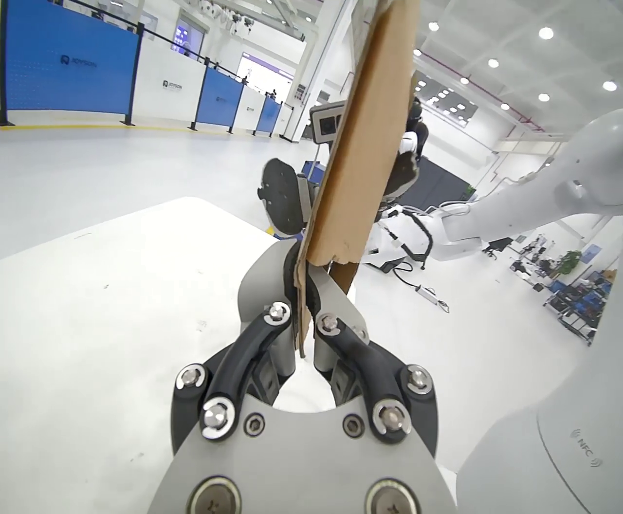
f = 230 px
Distance from camera to point (460, 296) minus distance to point (62, 123): what is it? Give it in feet.
Answer: 3.5 ft
Is it the case that point (146, 111) lies farther from the camera than point (305, 61)? Reply YES or NO.
Answer: NO
Which is further off, point (306, 91) or point (141, 248)?
Answer: point (306, 91)
